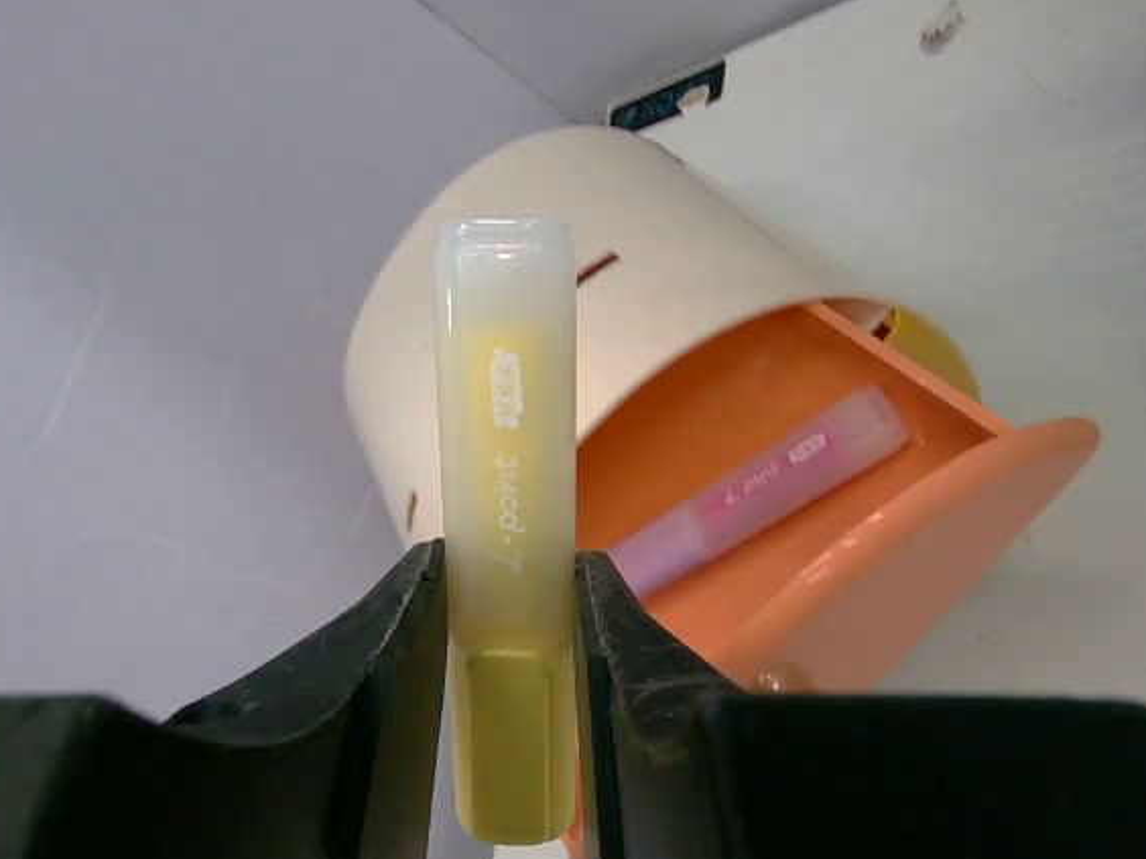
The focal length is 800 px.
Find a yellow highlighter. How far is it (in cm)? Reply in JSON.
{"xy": [504, 427], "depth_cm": 13.9}
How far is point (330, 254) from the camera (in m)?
0.515
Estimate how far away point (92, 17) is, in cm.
41.5
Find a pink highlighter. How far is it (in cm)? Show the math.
Pixel: (773, 490)
Edges: (742, 465), (776, 520)
Size in the image = √((776 − 742)² + (520 − 465)²) = 65 px
True size ≈ 2.2 cm
Distance from the camera = focal length × true size ÷ size in the image = 800 × 2.2 ÷ 65 = 27.1 cm
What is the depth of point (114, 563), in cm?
42.3
